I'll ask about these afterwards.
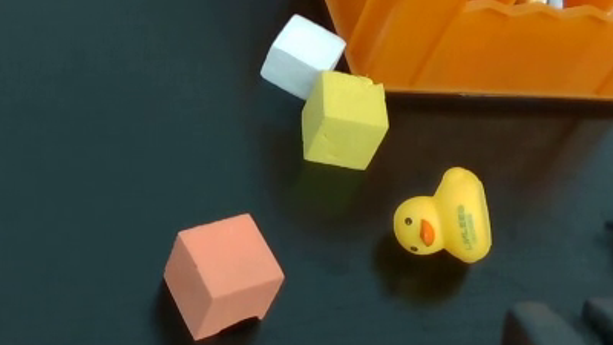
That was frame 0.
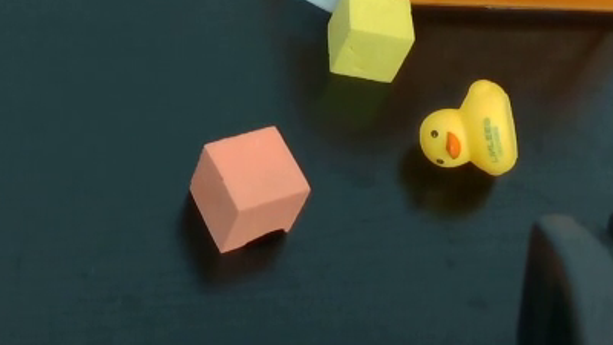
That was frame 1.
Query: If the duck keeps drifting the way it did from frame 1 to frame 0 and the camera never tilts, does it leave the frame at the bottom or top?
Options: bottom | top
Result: bottom
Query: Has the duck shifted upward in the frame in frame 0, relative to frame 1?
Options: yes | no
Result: no
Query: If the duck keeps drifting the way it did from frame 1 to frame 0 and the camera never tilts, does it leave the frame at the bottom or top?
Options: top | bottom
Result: bottom
